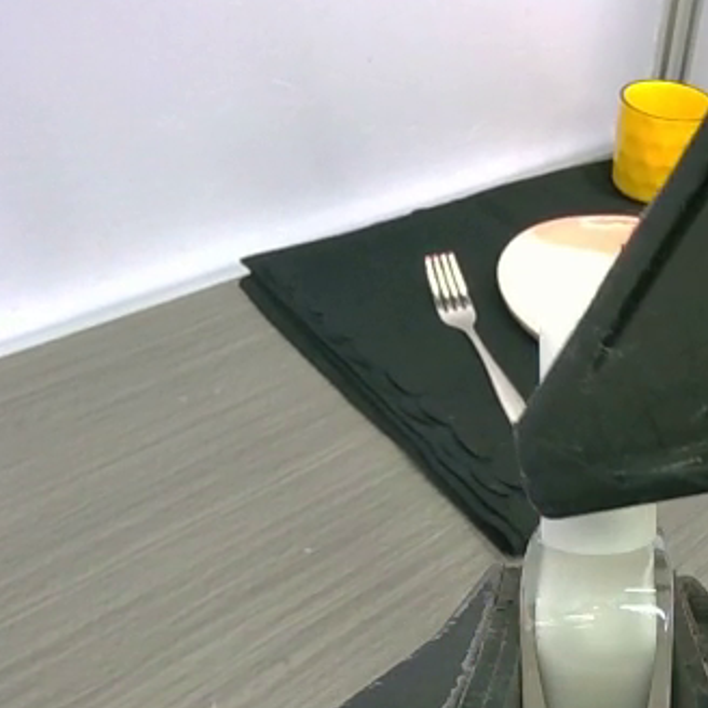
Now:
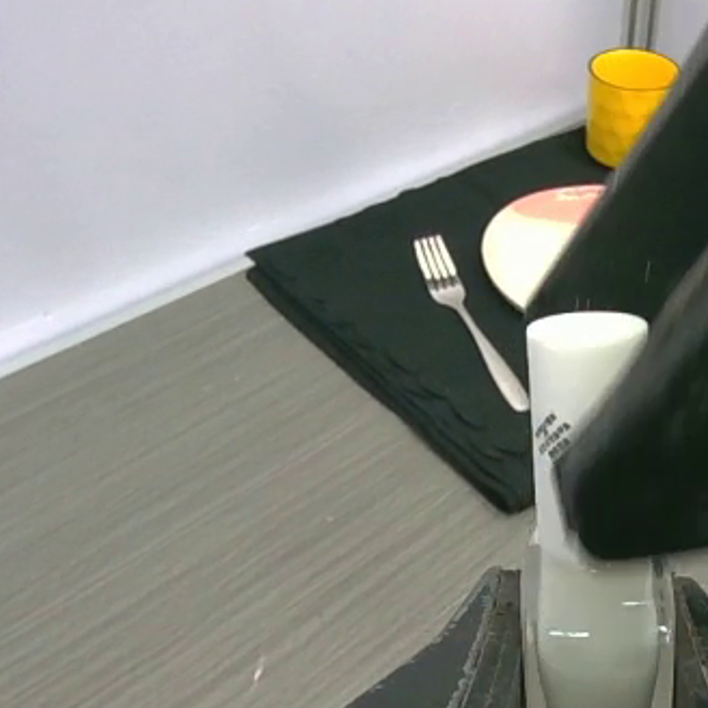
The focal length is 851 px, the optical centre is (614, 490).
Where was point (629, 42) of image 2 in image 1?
[662, 73]
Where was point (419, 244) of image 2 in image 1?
[430, 262]
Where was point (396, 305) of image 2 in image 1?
[400, 323]
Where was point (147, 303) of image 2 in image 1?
[127, 305]
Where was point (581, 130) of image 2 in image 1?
[607, 162]
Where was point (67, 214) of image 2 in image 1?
[46, 201]
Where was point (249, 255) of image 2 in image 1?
[244, 263]
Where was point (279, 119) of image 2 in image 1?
[288, 122]
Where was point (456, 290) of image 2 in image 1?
[466, 312]
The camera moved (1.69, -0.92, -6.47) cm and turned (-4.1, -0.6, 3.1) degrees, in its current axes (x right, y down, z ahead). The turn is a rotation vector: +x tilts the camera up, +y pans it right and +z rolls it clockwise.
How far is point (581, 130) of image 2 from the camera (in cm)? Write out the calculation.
In image 1: (607, 162)
Lens distortion: small
Corrected for the turn = (607, 162) rotated by (4.1, 0.6, -3.1) degrees = (596, 91)
Parallax in y = 91 - 130 = -39 px
Pixels from centre = 91 - 490 = -399 px
Depth = (focal length * move down - pixels from centre * move ahead) / parallax = (851 * (-0.92) - (-399) * (-6.47)) / (-39) = (-782.92 - 2581.53) / (-39) = -3364.45 / (-39) = 86.3 cm
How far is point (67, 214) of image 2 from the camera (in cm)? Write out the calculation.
In image 1: (46, 201)
Lens distortion: too large to triangulate
Estimated depth ~ 60.4 cm
